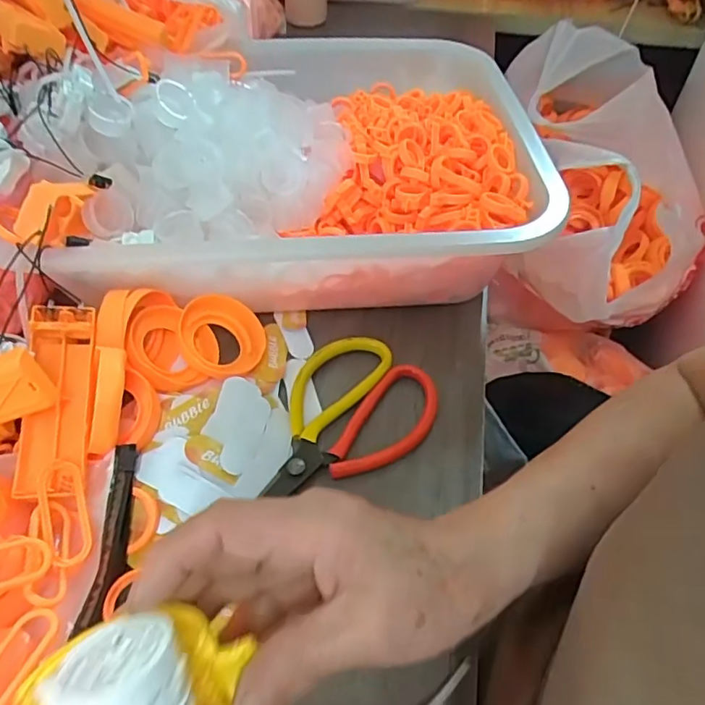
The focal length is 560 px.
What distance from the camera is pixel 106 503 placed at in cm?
29.2

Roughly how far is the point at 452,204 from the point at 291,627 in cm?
29.4

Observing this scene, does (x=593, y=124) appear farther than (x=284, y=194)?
Yes

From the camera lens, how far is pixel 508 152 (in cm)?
41.0

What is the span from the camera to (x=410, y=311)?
16.37 inches

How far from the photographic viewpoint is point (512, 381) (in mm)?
629

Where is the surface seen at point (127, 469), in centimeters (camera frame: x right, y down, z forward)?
(-12.2, 6.3, 30.2)

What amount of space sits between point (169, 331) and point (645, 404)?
0.965 ft

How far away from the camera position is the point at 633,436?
27.0cm

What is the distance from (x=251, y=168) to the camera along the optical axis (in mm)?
392

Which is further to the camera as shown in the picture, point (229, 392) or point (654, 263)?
point (654, 263)

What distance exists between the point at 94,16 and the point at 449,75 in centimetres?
30.5

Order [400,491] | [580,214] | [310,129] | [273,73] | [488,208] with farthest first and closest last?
[580,214] → [273,73] → [310,129] → [488,208] → [400,491]

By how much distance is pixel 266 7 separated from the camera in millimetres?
692

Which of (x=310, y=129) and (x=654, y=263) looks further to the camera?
(x=654, y=263)

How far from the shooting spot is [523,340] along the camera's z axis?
2.232ft

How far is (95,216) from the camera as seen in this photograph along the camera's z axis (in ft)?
1.203

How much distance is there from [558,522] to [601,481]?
0.105ft

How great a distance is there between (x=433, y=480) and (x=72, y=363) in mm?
225

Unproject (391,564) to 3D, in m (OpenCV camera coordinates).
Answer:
(0.013, 0.072, 0.190)

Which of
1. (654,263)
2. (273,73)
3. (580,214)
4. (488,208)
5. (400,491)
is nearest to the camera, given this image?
(400,491)

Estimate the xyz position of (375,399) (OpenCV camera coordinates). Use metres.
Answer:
(0.015, 0.031, 0.363)
